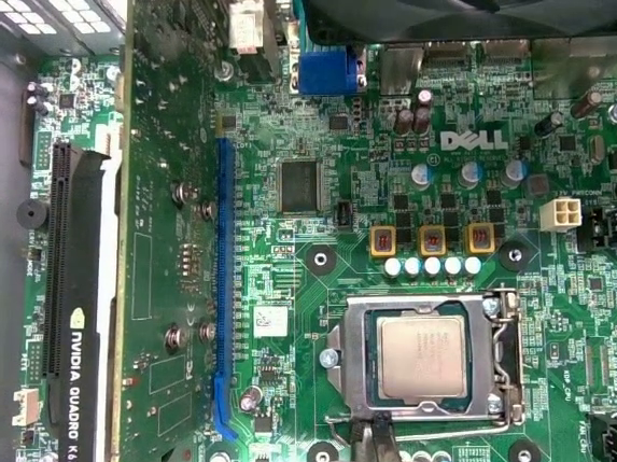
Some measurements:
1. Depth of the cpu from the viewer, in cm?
16 centimetres
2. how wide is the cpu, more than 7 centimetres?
no
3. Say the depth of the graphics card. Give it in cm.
10 centimetres
